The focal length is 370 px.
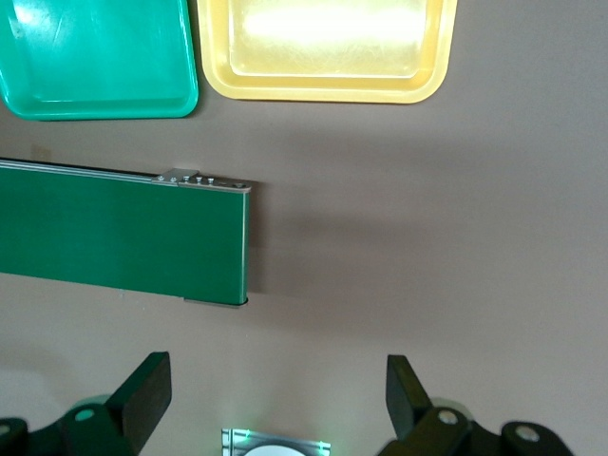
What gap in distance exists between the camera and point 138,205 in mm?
433

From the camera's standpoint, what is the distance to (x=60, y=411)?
2.266 ft

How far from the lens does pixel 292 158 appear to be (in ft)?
1.514

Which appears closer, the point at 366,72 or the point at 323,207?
the point at 366,72

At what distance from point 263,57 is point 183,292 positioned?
0.302 meters

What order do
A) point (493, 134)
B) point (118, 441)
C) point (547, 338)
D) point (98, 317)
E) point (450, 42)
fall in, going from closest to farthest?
point (118, 441) < point (450, 42) < point (493, 134) < point (547, 338) < point (98, 317)

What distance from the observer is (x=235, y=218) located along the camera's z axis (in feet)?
1.408

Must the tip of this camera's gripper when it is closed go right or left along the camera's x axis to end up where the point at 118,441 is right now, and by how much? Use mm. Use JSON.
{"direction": "left", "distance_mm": 36}

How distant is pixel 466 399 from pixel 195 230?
0.486 metres

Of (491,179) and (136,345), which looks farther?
(136,345)

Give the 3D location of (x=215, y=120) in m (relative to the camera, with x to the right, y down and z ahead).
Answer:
(-0.113, -0.136, 0.455)

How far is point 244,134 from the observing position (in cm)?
45.7

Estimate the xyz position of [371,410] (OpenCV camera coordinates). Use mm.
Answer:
(108, 299, 603)

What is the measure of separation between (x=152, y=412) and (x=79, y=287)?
538mm

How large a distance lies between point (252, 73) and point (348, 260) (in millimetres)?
267

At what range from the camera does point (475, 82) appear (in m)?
0.406

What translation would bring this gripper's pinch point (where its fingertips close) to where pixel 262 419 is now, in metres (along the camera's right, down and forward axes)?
(-0.065, 0.272, 0.475)

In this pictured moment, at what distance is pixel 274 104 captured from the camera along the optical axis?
0.440 m

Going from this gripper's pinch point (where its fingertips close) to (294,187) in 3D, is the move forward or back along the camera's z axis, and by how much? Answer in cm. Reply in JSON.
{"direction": "forward", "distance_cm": 31.2}

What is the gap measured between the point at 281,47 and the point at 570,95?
12.76 inches

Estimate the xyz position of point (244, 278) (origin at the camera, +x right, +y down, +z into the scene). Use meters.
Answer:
(-0.078, 0.062, 0.463)

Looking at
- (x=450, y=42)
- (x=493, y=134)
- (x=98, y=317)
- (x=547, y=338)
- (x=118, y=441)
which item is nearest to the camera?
(x=118, y=441)

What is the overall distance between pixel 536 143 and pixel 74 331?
73.3 cm

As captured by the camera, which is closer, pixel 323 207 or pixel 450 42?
pixel 450 42

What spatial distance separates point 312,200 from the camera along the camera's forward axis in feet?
1.572

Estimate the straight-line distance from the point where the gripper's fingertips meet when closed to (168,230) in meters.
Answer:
0.323

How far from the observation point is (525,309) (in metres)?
0.502
